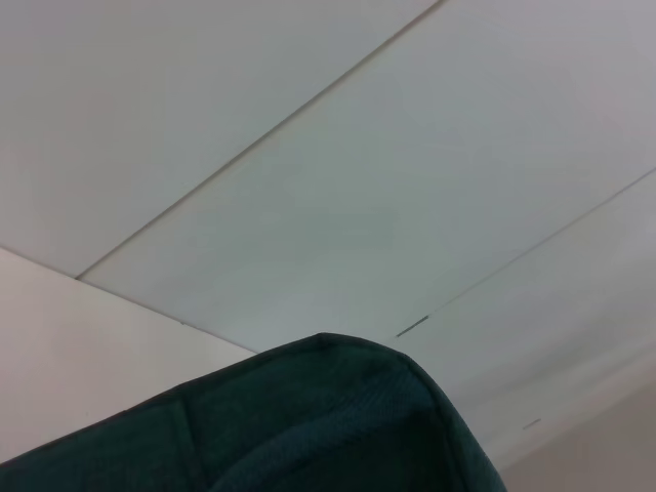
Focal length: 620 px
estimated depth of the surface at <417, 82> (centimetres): 40.0
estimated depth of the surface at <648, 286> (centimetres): 88.9
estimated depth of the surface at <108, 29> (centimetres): 29.9
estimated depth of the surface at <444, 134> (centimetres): 45.1
